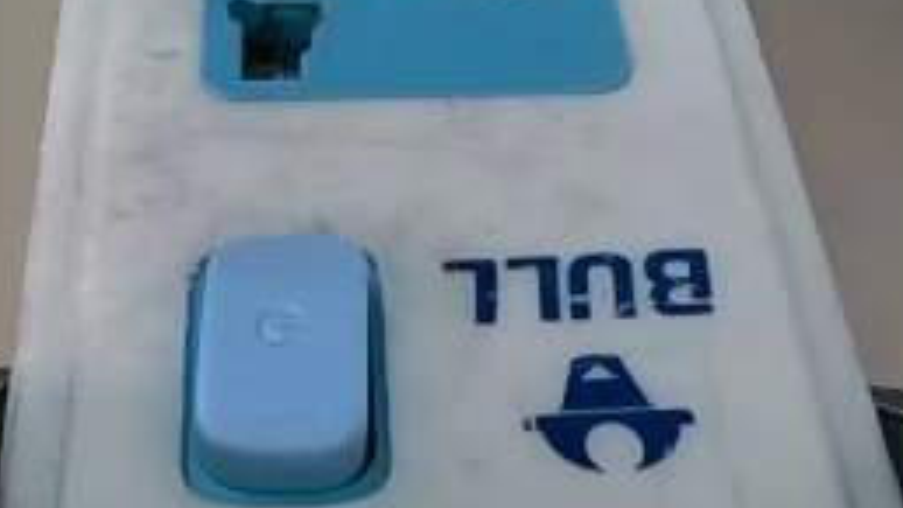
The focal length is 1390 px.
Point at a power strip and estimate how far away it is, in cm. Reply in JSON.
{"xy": [453, 481], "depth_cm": 8.1}
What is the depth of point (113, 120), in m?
0.098
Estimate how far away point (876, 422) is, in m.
0.084
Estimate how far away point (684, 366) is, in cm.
8.5
